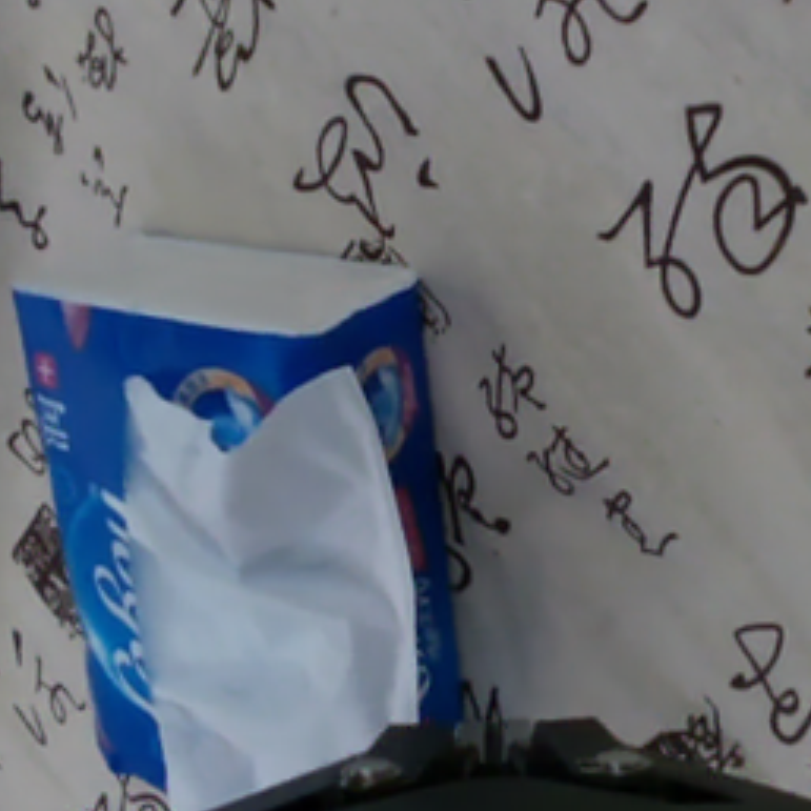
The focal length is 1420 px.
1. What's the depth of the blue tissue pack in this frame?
around 30.3 centimeters
